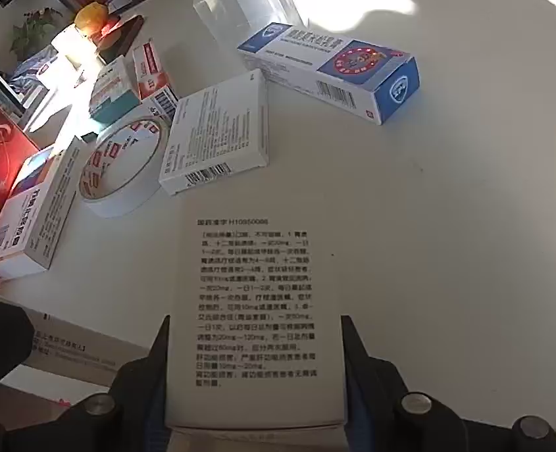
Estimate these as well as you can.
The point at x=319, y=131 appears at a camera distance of 0.240 metres.
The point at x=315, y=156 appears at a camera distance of 0.229 metres.
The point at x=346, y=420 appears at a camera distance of 0.085 metres.
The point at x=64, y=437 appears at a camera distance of 0.062 metres.
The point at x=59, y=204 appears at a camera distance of 0.295 metres.
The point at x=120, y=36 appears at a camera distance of 0.512 metres.
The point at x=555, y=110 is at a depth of 0.180 metres.
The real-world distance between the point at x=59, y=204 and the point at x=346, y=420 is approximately 0.292 metres.
